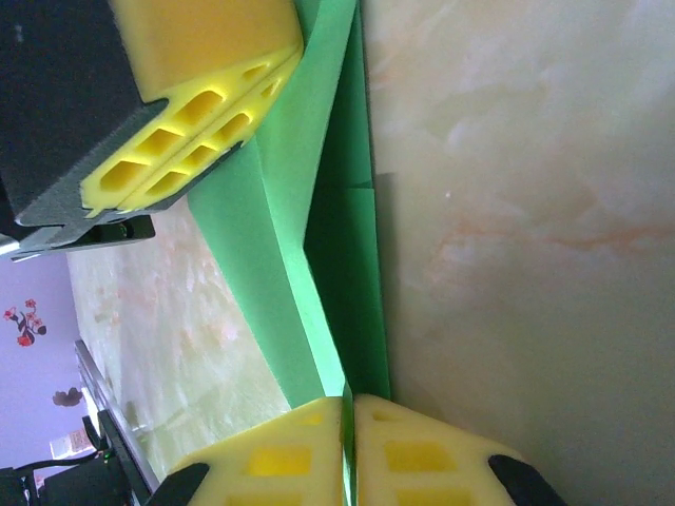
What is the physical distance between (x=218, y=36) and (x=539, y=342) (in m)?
0.079

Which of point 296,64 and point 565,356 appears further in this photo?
point 296,64

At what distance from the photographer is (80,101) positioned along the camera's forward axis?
7.3cm

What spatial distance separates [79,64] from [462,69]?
0.066 meters

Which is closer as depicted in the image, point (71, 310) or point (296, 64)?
point (296, 64)

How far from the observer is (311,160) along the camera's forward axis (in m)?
0.092

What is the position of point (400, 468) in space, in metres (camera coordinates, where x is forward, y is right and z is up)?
(0.071, 0.010, -0.037)

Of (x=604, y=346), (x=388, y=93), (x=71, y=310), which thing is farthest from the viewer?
(x=71, y=310)

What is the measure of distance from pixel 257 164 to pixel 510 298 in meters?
0.077

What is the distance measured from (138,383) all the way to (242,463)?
288mm

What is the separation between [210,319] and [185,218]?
0.045 m

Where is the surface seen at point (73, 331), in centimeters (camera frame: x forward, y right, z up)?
(63.2, -41.5, -12.1)

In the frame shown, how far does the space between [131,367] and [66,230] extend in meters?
0.267

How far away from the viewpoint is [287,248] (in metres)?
0.101

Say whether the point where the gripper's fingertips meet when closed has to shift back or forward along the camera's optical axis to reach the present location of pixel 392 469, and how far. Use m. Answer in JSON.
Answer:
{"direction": "back", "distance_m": 0.025}

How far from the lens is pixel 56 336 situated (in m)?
0.619

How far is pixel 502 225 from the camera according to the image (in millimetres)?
65

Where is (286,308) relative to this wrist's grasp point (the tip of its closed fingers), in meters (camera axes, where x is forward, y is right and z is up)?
(0.019, -0.016, 0.022)

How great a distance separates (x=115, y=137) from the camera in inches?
2.96

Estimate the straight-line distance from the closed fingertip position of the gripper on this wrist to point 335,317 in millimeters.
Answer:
22

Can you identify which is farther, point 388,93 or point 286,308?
point 286,308

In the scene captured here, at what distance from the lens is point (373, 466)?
2.45 inches

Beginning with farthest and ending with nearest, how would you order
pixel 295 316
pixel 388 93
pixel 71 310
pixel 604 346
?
pixel 71 310 > pixel 295 316 > pixel 388 93 > pixel 604 346

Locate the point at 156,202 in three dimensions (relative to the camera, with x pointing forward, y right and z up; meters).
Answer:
(0.117, -0.053, 0.015)

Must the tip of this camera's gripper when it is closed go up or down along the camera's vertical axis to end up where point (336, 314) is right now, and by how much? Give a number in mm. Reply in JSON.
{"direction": "up", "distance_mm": 23}

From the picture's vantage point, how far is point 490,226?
0.220 ft

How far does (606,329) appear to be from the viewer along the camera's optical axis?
0.183 feet
